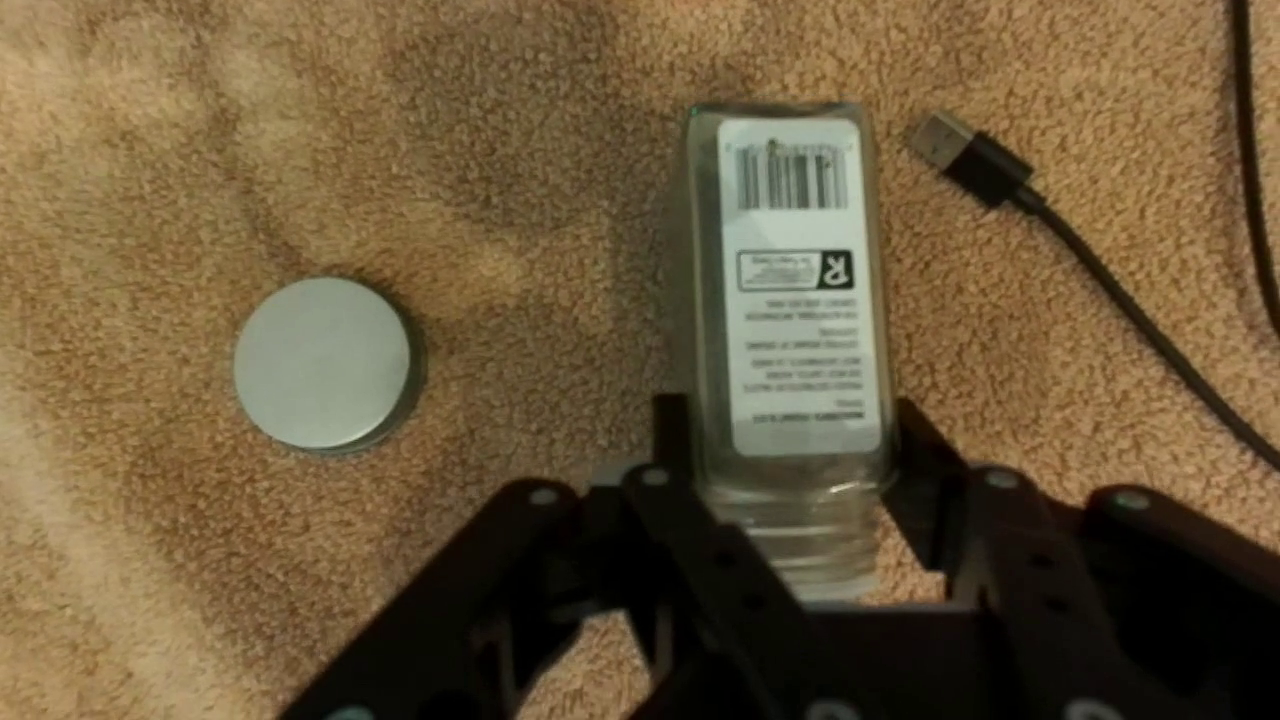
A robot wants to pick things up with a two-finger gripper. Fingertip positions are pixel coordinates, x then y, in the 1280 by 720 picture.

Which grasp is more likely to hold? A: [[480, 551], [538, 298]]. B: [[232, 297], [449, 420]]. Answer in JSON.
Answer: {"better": "B", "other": "misses"}

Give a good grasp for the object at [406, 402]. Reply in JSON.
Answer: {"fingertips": [[289, 491], [380, 247]]}

